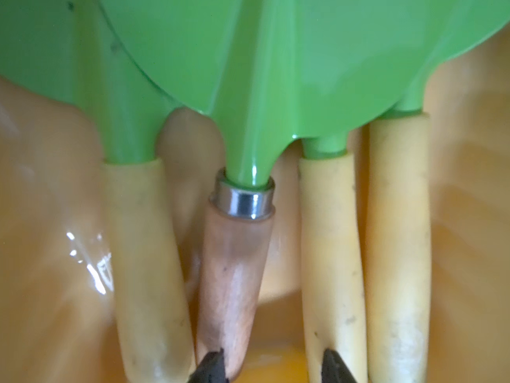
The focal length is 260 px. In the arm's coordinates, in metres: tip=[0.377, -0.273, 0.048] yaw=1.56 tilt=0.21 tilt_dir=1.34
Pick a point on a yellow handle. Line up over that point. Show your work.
Yellow handle: pixel (327, 223)
Spot straight below the gripper: (259, 302)
Offset right in the picture ≈ 0.017 m
Offset up in the picture ≈ 0.051 m
Picture right, in the arm's axes = (cos(yaw), sin(yaw)) = (cos(1.56), sin(1.56)) = (0.011, 1.000)
Picture up, in the arm's axes = (-sin(yaw), cos(yaw)) = (-1.000, 0.011)
Move = offset right · picture right + offset up · picture up = 0.017 · (0.011, 1.000) + 0.051 · (-1.000, 0.011) = (-0.051, 0.018) m
Target = tip + move = (0.377, -0.273) + (-0.051, 0.018) = (0.326, -0.255) m
Distance to move = √((-0.051)² + 0.018²) = 0.054 m
Lined up already (within 0.02 m)? 0.054 ≥ 0.02, so no
